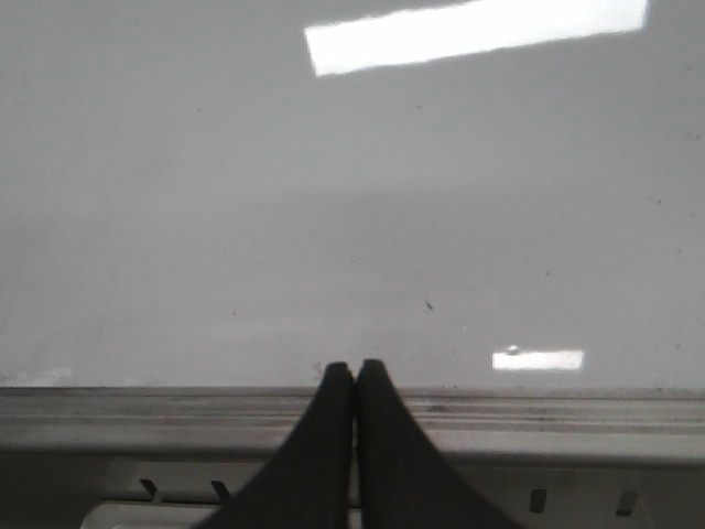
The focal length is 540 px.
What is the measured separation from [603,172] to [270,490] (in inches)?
5.68

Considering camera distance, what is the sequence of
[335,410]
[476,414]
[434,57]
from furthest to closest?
[434,57] > [476,414] > [335,410]

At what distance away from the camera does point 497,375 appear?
0.17 meters

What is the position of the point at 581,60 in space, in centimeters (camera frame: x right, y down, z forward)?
(7.1, -6.1, 17.3)

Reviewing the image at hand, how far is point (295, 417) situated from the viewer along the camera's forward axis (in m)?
0.17

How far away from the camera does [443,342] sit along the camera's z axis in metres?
0.17

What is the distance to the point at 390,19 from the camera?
0.599 feet

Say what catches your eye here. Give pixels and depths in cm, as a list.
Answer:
- rail (573, 407): 15.6 cm

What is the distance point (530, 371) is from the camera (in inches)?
6.51

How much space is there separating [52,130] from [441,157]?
0.460 feet

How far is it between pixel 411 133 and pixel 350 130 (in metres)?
0.02

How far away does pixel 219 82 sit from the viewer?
0.19 m

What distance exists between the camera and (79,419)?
0.574ft

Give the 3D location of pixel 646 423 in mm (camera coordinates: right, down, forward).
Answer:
(80, 47, 150)

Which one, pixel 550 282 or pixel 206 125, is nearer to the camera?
pixel 550 282

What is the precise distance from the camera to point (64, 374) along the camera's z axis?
0.18 m

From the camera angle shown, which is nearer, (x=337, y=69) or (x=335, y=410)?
(x=335, y=410)

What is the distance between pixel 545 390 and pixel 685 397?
3.8 centimetres
